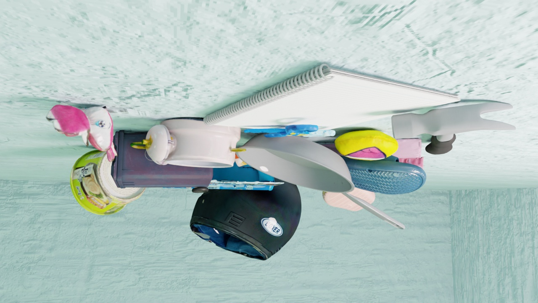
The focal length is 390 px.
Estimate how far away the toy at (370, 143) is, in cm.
59.5
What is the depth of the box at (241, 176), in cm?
82.6
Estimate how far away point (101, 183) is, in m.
0.781
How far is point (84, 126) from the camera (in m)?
0.428
